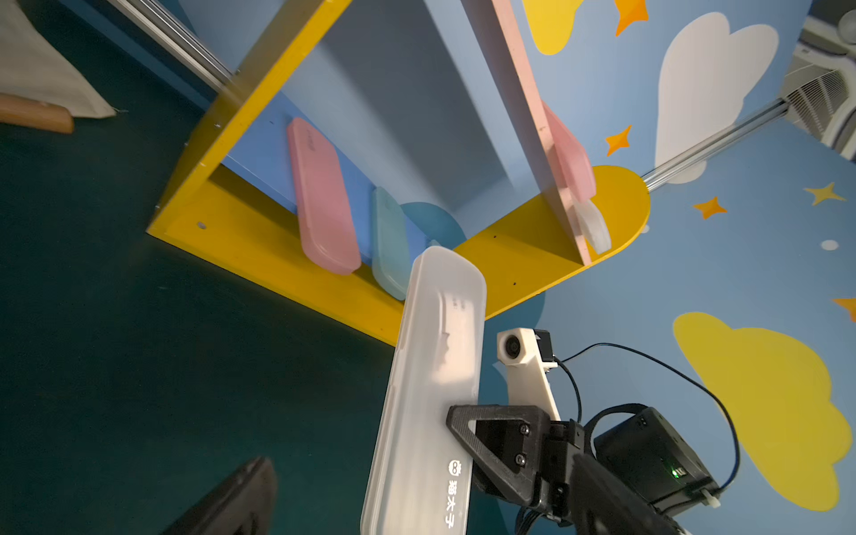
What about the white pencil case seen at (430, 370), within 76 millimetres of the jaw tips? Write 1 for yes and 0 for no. 0
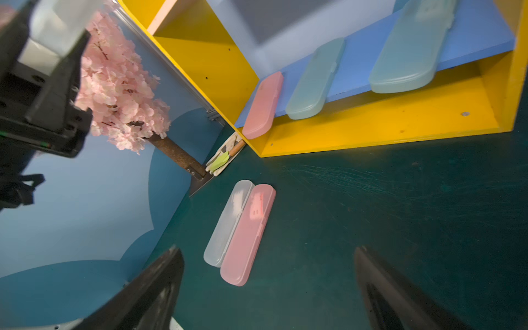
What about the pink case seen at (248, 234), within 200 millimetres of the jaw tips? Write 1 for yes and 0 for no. 0
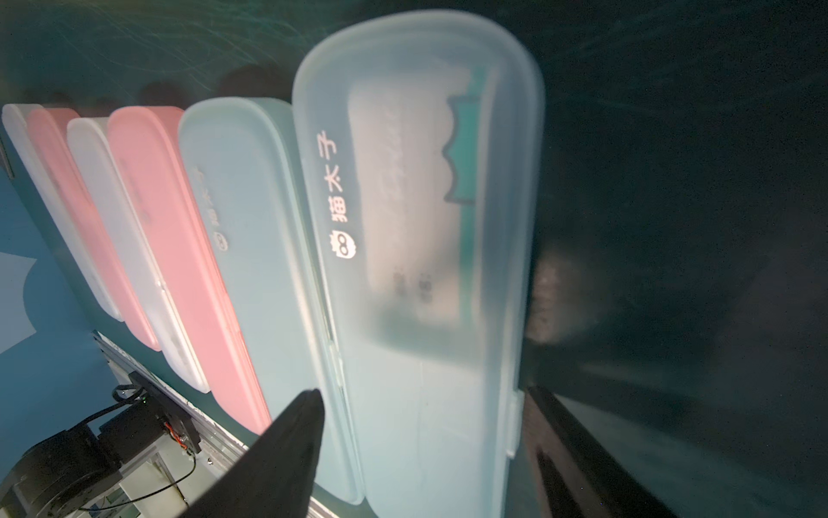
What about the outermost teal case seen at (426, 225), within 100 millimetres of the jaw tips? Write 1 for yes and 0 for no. 1
